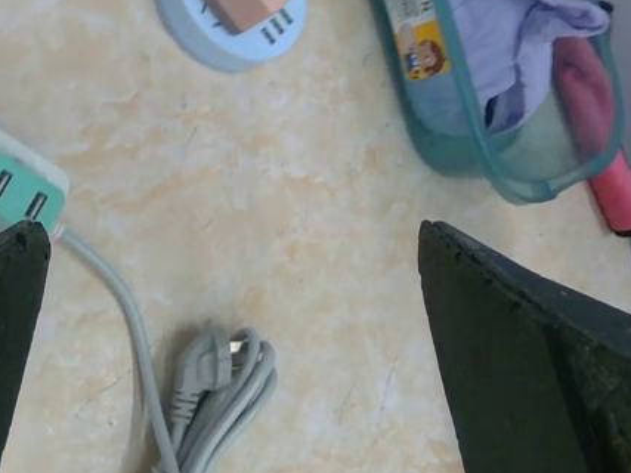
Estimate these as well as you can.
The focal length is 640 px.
> Is the teal plug currently positioned left of the claw?
Yes.
> Can you tell me whether moving the gripper 15cm forward would leave its fingertips short of the teal plug?
No.
